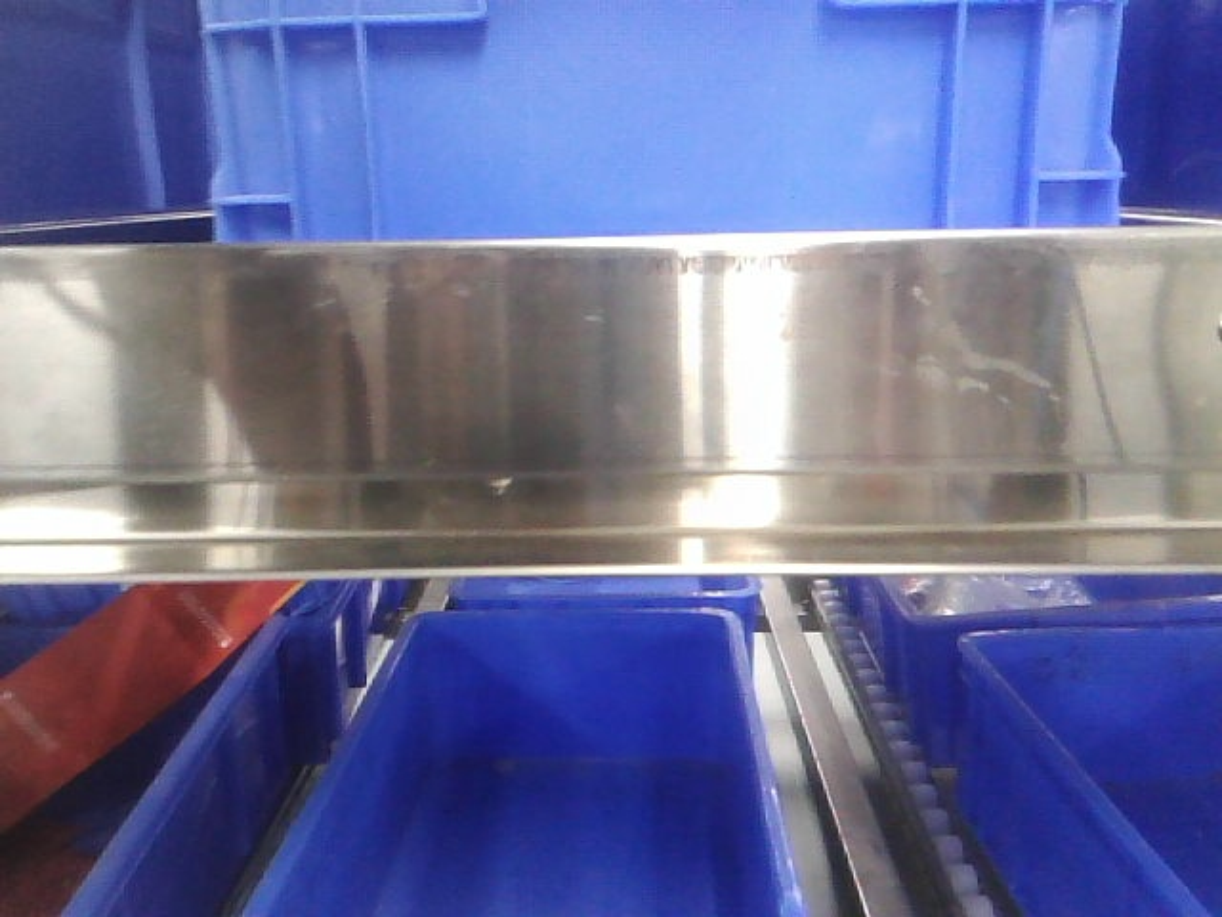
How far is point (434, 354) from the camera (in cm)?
27.5
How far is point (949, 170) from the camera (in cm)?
32.1
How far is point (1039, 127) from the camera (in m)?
0.319
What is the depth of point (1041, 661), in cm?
86.7
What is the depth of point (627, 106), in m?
0.319
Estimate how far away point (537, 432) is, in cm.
28.2
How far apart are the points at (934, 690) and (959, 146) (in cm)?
73.8
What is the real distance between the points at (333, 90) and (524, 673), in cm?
70.8
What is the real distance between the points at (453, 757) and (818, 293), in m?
0.793
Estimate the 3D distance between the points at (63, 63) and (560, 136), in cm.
35.1
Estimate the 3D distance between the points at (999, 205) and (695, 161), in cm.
10.6
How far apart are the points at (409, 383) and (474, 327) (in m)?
0.026
